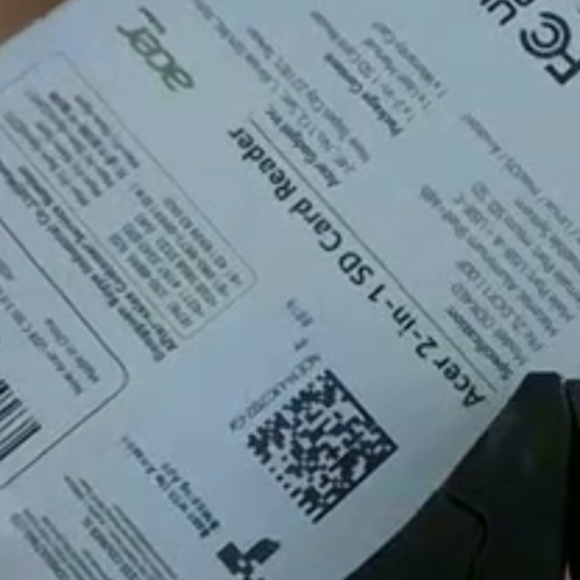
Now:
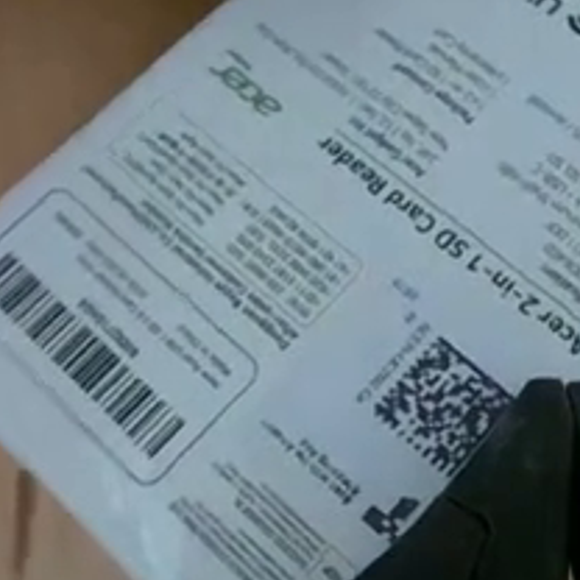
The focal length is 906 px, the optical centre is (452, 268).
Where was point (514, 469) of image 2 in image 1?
on the gripper
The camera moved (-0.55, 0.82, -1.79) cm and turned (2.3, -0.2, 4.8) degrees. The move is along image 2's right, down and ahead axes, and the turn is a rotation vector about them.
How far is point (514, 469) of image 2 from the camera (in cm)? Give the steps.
In image 1: it moves with the camera, so can't triangulate
Depth ≈ 7.8 cm
